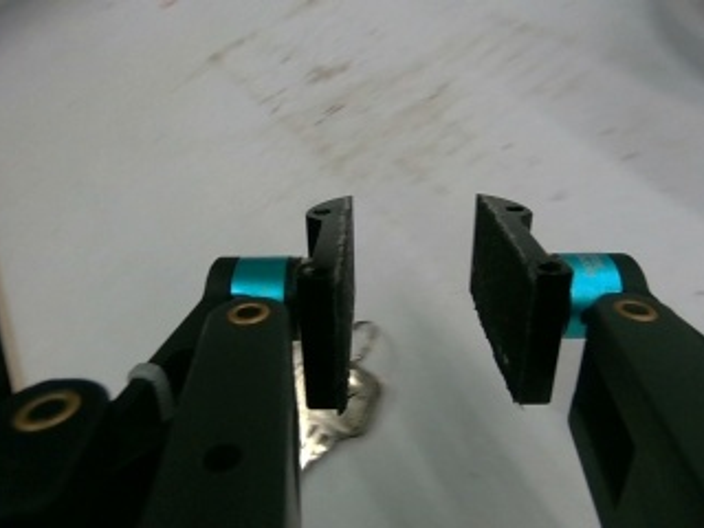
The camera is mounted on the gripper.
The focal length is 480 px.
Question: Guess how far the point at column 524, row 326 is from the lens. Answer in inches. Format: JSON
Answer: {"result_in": 3.3}

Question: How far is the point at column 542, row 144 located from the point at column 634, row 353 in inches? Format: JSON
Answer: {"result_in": 5.5}

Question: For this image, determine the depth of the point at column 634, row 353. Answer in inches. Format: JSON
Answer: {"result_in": 2.5}

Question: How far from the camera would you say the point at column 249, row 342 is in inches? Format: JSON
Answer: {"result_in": 2.8}

